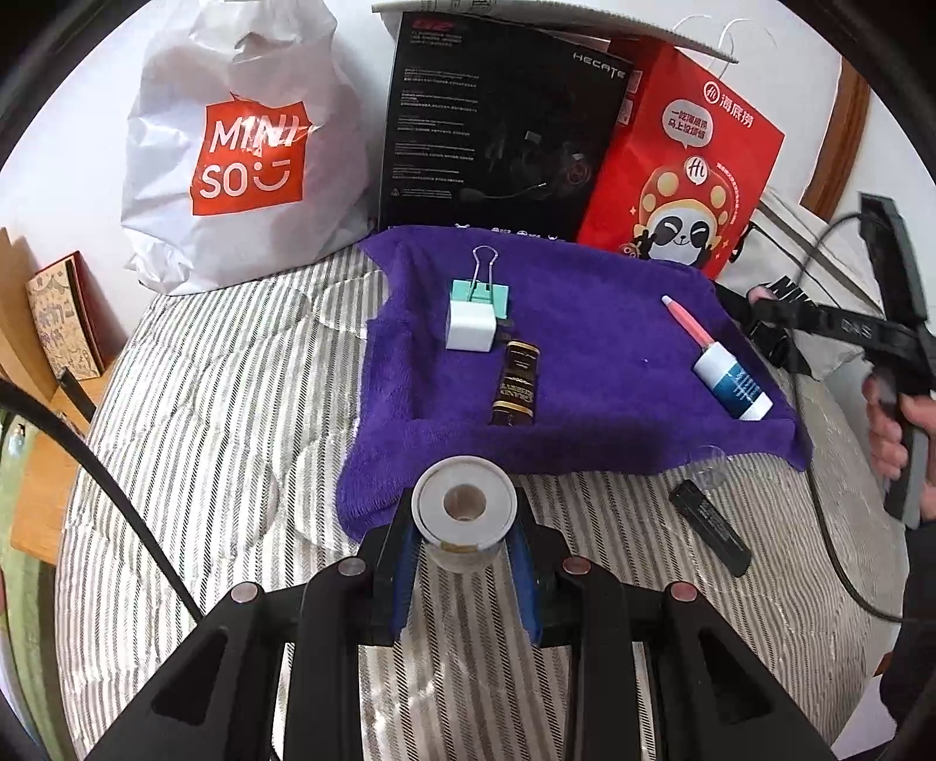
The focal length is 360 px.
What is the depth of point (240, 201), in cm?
18.4
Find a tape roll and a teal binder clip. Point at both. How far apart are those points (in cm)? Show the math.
Tape roll: at (463, 500), depth ≈ 10.2 cm
Teal binder clip: at (475, 291), depth ≈ 25.3 cm
Difference across the image ≈ 11.2 cm
Depth difference = 25.3 - 10.2 = 15.1 cm
Distance = sqrt(difference across the image^2 + depth difference^2) = sqrt(11.2^2 + 15.1^2) = 18.8 cm
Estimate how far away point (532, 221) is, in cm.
32.4
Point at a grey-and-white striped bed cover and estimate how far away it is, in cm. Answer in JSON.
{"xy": [226, 421], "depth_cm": 18.2}
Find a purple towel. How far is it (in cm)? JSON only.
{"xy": [622, 400], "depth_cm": 23.4}
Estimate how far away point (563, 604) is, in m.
0.068
